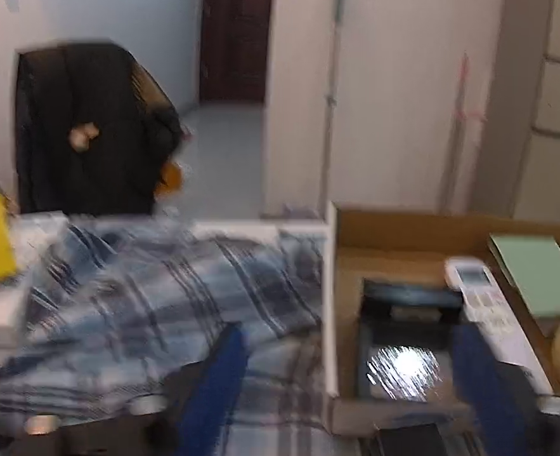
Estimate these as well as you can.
Query: Which is at a greater distance from the camera, the spot at (200, 202) or the spot at (16, 190)?
Result: The spot at (200, 202) is the more distant one.
Query: Find the depth of the spot at (427, 427). (Unit: inches) Round it.
Result: Depth: 6 inches.
Query: Tell me whether the spot at (349, 444) is closer to the camera than the spot at (503, 90).
Result: yep
Query: What's the distance from my viewpoint to the spot at (256, 454), in inches? Round it.
Result: Roughly 7 inches.
Query: Camera distance of the spot at (368, 328), in inches? Round it.
Result: Depth: 9 inches.
